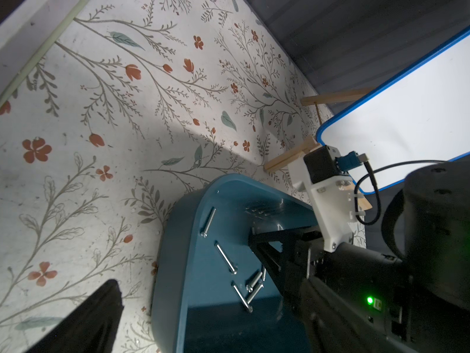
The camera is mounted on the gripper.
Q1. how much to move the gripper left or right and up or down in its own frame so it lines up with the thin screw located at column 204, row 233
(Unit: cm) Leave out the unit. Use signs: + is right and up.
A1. (-0.4, -5.6)

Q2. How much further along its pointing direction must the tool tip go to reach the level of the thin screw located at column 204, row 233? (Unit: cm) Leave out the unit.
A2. 9.8

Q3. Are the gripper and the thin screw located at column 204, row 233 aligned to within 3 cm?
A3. no

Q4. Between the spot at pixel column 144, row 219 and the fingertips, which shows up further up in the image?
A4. the spot at pixel column 144, row 219

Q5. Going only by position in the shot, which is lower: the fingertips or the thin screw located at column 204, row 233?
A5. the fingertips

